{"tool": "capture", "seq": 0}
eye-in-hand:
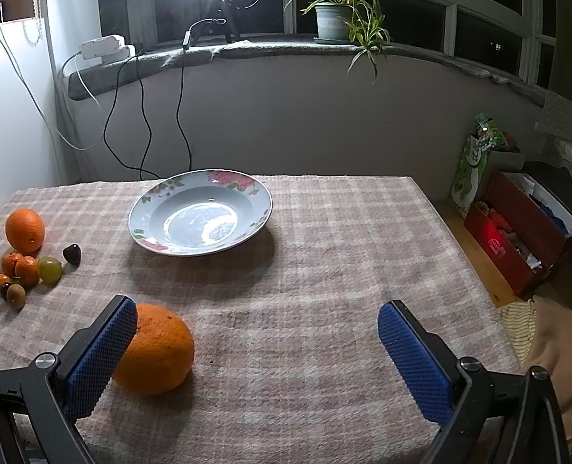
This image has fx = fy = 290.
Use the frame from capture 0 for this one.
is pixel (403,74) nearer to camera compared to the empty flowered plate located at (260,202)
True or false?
False

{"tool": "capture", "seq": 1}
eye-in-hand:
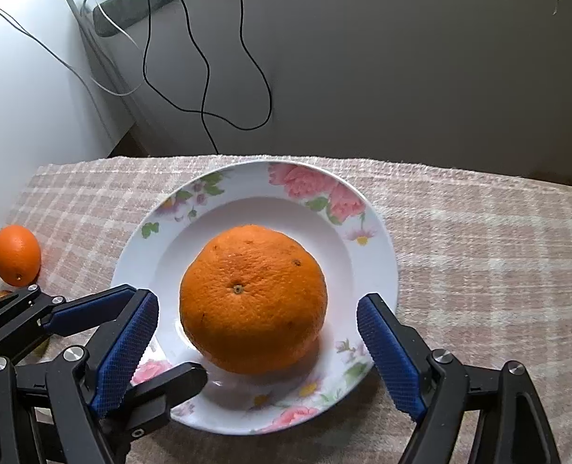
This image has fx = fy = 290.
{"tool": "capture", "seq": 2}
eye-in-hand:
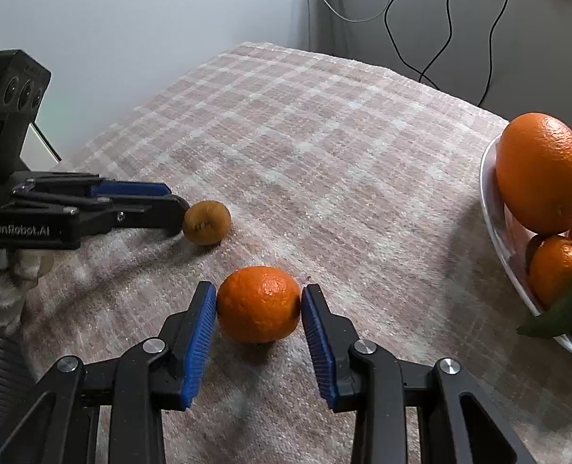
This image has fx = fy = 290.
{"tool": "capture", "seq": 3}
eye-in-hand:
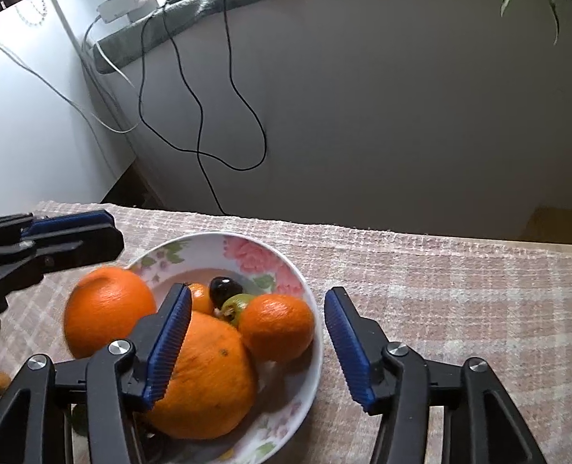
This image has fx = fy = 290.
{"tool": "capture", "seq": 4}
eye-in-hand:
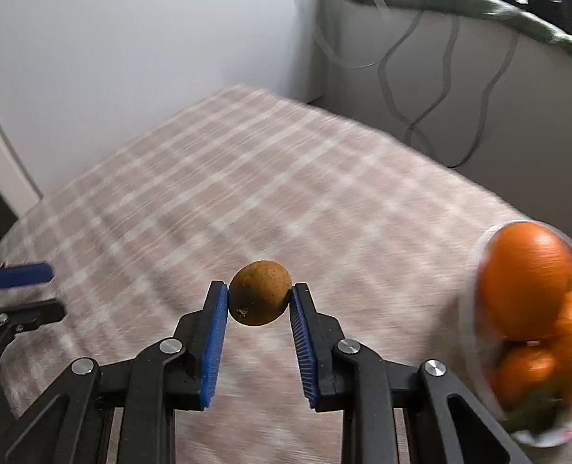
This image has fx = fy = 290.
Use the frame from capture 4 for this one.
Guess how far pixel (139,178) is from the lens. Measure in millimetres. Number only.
277

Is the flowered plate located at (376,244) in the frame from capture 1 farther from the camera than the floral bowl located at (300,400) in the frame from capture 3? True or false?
True

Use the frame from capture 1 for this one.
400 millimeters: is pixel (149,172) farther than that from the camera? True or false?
False

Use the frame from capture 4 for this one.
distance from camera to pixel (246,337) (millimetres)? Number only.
175

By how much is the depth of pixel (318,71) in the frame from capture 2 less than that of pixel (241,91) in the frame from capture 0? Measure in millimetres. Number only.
330

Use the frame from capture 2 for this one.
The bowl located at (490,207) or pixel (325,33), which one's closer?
bowl located at (490,207)

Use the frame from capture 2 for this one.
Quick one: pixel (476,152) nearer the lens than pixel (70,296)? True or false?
False

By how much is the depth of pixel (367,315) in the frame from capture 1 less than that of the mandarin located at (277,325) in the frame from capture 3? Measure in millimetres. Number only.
25

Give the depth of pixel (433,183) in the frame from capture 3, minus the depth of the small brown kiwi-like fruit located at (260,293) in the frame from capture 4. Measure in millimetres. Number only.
390

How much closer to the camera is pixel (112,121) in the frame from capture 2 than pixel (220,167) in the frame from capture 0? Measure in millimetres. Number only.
420

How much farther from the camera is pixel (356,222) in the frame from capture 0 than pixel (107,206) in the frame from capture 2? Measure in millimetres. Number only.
246

